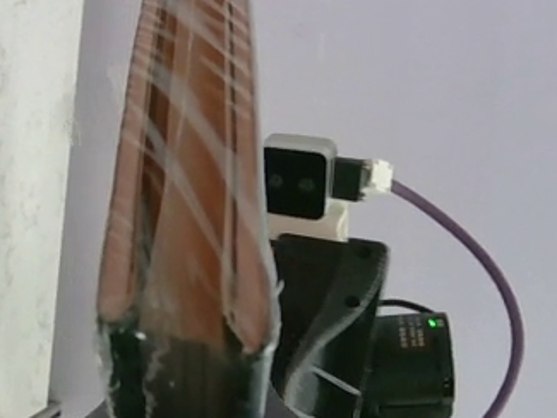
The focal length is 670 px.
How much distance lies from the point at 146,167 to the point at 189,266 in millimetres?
13

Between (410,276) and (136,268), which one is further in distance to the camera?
(410,276)

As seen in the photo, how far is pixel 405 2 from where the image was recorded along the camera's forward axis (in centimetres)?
88.0

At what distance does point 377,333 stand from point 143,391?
14.31 inches

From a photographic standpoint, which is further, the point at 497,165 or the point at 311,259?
the point at 497,165

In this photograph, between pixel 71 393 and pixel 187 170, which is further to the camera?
pixel 71 393

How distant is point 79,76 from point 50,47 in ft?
0.37

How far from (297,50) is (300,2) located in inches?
2.37

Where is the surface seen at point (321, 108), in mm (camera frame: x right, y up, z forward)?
(51, 125, 875)

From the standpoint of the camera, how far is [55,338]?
0.85m

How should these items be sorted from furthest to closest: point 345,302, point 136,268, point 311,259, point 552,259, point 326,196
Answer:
point 552,259, point 326,196, point 311,259, point 345,302, point 136,268

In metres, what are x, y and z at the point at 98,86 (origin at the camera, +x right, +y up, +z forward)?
(-0.234, 0.159, 0.868)

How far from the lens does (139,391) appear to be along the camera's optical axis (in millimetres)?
59

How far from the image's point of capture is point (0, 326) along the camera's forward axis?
0.66m

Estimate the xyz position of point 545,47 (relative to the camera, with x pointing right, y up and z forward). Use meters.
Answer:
(0.320, 0.193, 0.872)

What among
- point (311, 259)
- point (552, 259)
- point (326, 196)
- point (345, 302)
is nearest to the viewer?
point (345, 302)

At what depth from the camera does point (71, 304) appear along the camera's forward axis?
2.788 feet

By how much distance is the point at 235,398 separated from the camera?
0.06 metres

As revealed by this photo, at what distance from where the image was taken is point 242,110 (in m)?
0.07

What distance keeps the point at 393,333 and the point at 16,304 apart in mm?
459

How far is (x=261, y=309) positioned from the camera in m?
0.06

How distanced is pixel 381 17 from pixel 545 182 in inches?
11.24

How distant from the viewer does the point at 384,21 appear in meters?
0.88
